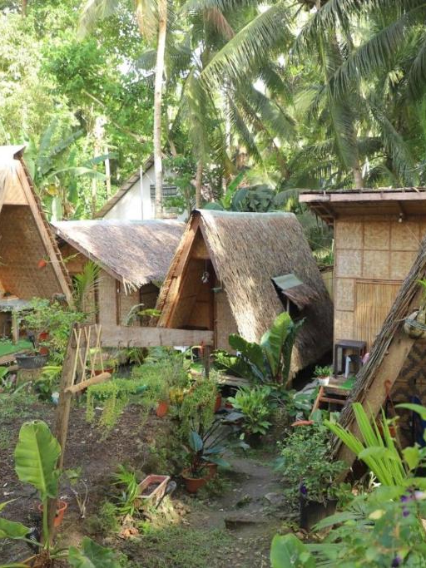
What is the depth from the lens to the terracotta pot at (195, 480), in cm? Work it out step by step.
Opposite edges: (182, 484), (210, 478)
Actual span across the view ≈ 30.6 cm
Apparent span = √((210 − 182)² + (484 − 478)²) = 29 px
Focal length ≈ 580 px
Depth = focal length × actual span ÷ apparent span = 580 × 30.6 ÷ 29 = 612.0 cm
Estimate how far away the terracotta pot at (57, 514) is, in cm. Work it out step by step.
Opposite edges: (37, 507), (67, 507)
Actual span across the view ≈ 23.7 cm
Apparent span = 67 − 37 = 30 px
Depth = focal length × actual span ÷ apparent span = 580 × 23.7 ÷ 30 = 458.2 cm
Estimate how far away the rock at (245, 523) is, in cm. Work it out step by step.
Opposite edges: (224, 523), (261, 521)
Actual span across the view ≈ 36.3 cm
Apparent span = √((261 − 224)² + (523 − 521)²) = 37 px
Depth = focal length × actual span ÷ apparent span = 580 × 36.3 ÷ 37 = 569.0 cm
